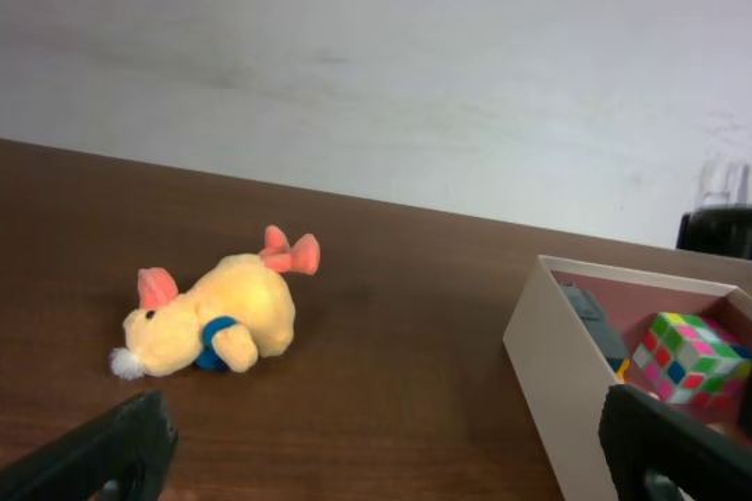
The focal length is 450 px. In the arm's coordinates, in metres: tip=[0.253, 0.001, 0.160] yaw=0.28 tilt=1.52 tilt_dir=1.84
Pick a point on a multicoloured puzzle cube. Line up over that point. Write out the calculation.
Multicoloured puzzle cube: pixel (694, 362)
Going straight down, the gripper lands: below the image
Offset right in the image ≈ 0.273 m
Offset up in the image ≈ 0.204 m
Image right, in the arm's axes = (cos(yaw), sin(yaw)) = (cos(0.28), sin(0.28)) = (0.961, 0.276)
Image up, in the arm's axes = (-sin(yaw), cos(yaw)) = (-0.276, 0.961)
Move = offset right · image right + offset up · image up = 0.273 · (0.961, 0.276) + 0.204 · (-0.276, 0.961) = (0.206, 0.271) m
Goal = tip + move = (0.253, 0.001) + (0.206, 0.271) = (0.459, 0.272) m
Length of the move = √(0.206² + 0.271²) = 0.340 m
Lined up before the move (within 0.02 m)? 0.340 ≥ 0.02, so no
